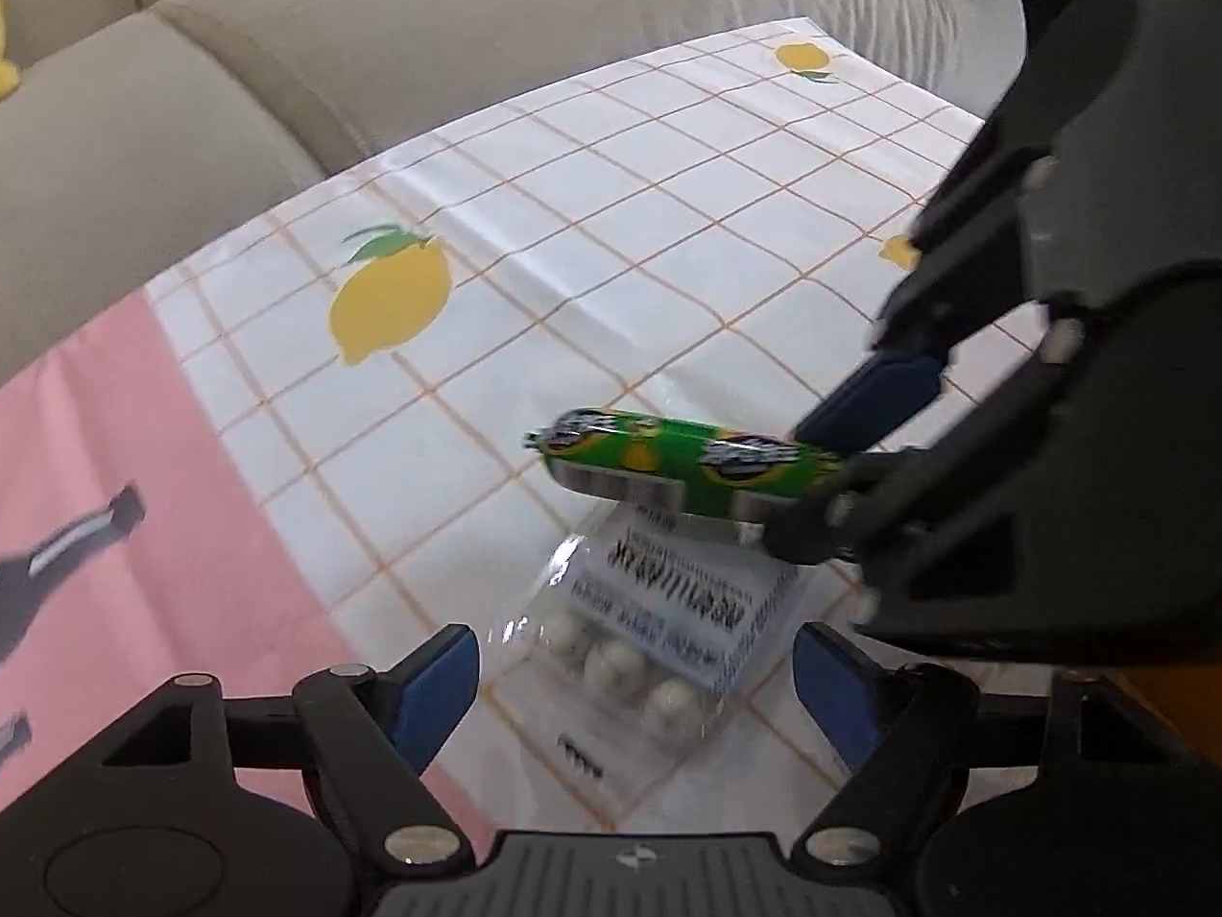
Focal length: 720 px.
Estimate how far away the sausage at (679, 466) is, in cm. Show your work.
Real size ≈ 2.1 cm
Endpoints: (672, 510), (687, 422)
Size in pixels = √((687 - 672)² + (510 - 422)²) = 89 px
Distance = focal length · real size / size in pixels = 720 · 2.1 / 89 = 17.0 cm
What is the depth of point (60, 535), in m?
0.197
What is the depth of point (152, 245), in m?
0.298
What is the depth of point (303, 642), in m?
0.185
